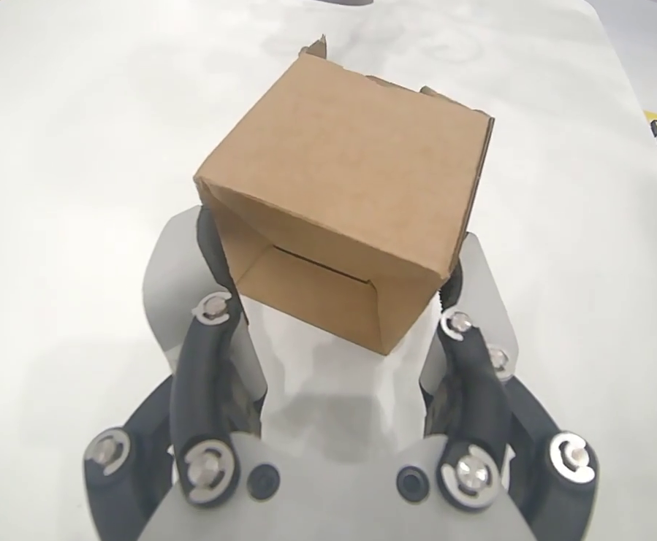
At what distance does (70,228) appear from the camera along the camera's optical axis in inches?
7.18

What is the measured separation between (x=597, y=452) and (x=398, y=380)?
0.309 ft

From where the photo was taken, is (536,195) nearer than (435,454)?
No

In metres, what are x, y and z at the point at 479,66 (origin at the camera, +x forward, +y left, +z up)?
(0.292, -0.137, 0.184)

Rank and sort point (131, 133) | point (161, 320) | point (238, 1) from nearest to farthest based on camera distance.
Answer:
point (161, 320), point (131, 133), point (238, 1)

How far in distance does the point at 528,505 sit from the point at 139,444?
7.9 centimetres

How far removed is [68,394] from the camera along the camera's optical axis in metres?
0.147

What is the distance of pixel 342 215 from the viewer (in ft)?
0.323

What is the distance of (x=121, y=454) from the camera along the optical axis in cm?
7.3

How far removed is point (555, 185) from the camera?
23.0 cm

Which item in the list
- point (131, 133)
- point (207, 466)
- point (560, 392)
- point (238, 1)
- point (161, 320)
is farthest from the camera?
point (238, 1)

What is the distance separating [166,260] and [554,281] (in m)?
0.198

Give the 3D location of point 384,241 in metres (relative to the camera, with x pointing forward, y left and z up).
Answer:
(0.095, -0.015, 0.008)

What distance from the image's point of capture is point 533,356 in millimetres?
171

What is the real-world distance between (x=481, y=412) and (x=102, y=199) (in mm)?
209

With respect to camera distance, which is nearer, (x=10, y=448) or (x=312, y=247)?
(x=312, y=247)

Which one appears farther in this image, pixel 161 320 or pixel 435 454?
pixel 161 320

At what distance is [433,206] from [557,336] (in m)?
0.127

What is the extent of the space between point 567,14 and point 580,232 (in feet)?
1.142

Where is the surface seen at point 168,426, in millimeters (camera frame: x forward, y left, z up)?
(82, 36, -35)

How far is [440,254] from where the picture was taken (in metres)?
0.094

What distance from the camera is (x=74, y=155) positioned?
20.5 cm

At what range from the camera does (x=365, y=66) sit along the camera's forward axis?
27.3 cm
